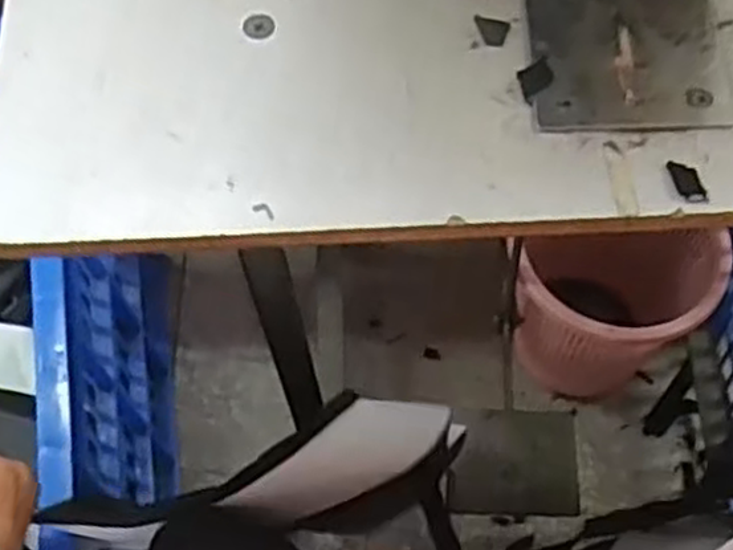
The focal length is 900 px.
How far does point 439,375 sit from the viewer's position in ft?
3.648

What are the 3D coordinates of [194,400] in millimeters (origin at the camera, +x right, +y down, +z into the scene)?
(-205, 156, 1115)

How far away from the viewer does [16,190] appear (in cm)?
42.3

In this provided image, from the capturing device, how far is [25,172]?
1.399ft

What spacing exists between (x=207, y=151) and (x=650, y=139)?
20.4 cm

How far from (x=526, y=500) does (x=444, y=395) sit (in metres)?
0.318

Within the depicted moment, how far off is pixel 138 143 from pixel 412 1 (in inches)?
5.95

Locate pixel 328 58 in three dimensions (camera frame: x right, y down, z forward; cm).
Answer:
(-1.6, -10.3, 45.5)

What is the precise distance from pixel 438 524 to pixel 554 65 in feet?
1.532

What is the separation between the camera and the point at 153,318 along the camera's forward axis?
1108 mm

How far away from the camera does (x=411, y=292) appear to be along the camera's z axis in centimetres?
111.2

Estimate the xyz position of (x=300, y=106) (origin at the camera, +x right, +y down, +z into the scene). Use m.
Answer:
(-0.029, -0.078, 0.442)

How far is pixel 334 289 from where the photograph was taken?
101.0 centimetres

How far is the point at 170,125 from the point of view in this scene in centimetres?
43.9

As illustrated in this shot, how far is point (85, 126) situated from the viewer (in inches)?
17.25

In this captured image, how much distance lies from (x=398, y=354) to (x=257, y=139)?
71.5cm

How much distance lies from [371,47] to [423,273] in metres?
0.663

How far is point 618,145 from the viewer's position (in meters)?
0.416
